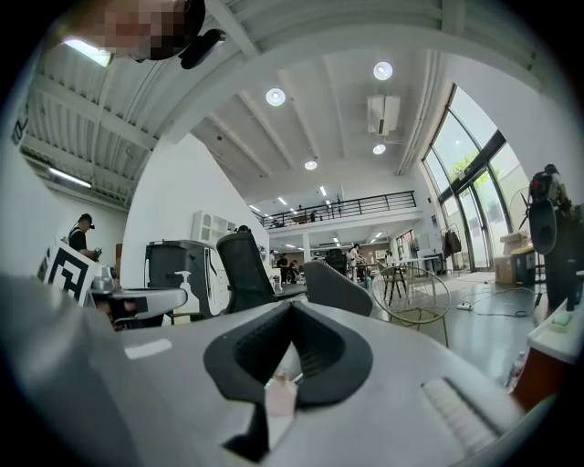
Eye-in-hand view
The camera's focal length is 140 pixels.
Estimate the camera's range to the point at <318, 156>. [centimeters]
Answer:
616.1 cm
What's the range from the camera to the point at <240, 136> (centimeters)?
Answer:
493.0 cm
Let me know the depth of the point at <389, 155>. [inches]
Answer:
204.4 in
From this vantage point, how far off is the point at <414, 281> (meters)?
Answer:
1.658 m
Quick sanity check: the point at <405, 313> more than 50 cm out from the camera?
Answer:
Yes
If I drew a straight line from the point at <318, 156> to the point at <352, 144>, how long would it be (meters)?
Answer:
1.719 m
